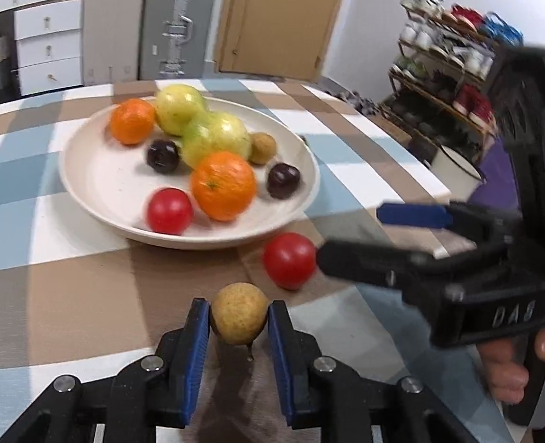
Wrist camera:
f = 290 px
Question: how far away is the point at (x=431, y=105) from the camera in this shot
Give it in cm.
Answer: It's about 138.1 centimetres away.

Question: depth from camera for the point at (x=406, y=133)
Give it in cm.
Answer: The camera is 138.9 centimetres from the point at (x=406, y=133).

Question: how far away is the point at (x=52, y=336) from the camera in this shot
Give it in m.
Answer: Somewhere near 0.105 metres.

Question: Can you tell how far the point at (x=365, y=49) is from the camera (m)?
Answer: 1.808 metres from the camera.

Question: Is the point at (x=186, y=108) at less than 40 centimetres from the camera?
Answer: yes

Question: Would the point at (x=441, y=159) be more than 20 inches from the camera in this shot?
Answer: yes

